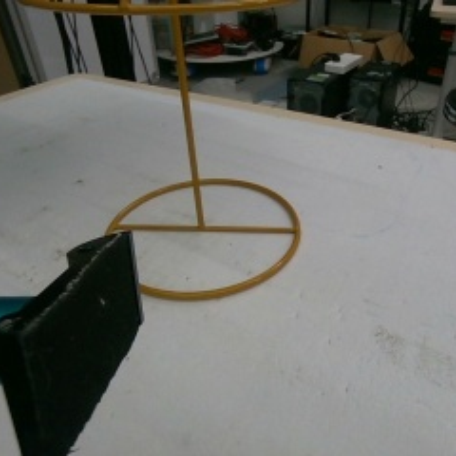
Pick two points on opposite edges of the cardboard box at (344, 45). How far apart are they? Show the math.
Physical span ≈ 63.6 cm
Endpoints: (300, 47), (403, 43)
Span in the image = √((403 − 300)² + (47 − 43)²) = 103 px
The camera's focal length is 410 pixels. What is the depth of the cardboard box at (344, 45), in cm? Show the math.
Distance = focal length × physical span ÷ span in the image = 410 × 63.6 ÷ 103 = 253.2 cm
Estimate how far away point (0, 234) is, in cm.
34.0
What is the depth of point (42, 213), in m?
0.366
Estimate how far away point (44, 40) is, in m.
1.978
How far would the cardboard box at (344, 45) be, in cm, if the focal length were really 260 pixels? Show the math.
Distance = focal length × physical span ÷ span in the image = 260 × 63.6 ÷ 103 = 160.5 cm
